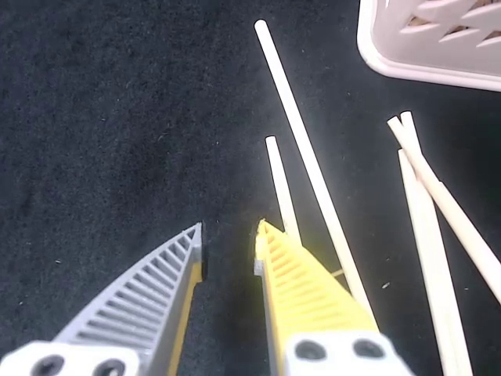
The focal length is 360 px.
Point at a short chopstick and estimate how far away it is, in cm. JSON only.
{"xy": [281, 184], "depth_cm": 15.9}
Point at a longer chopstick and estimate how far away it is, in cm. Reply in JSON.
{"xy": [305, 157], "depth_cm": 16.2}
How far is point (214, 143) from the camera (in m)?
0.163
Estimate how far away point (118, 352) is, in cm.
7.3
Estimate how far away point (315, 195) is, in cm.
15.8
